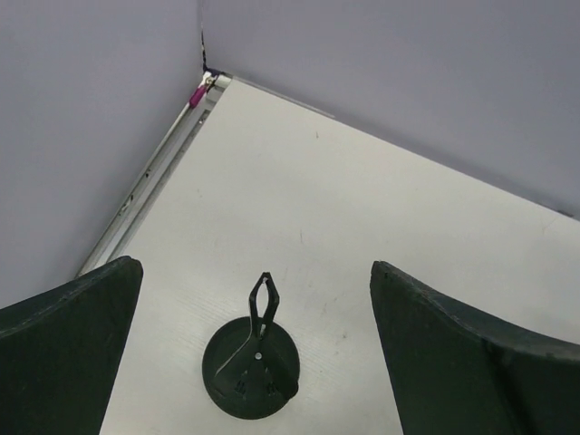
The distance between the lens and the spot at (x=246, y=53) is 56.0 cm.
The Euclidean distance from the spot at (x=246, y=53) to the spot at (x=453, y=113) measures 29.3 cm.
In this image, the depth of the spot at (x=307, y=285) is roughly 48.8 cm.
